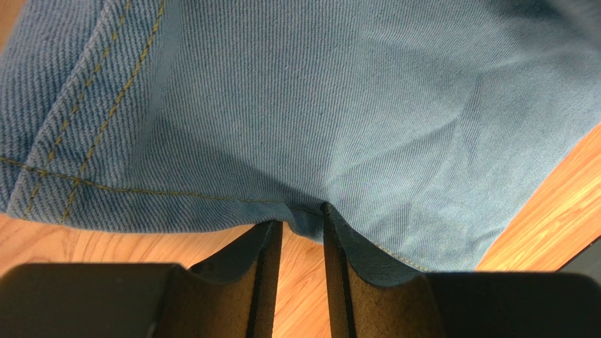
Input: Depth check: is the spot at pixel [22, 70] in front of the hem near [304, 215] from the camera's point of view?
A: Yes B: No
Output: A
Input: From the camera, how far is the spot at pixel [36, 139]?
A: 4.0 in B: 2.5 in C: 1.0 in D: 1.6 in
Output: A
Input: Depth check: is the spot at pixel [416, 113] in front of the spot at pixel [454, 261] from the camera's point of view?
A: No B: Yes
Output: B
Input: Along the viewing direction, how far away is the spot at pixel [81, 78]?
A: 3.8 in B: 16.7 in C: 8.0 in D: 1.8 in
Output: A
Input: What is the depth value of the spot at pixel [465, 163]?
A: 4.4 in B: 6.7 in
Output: B
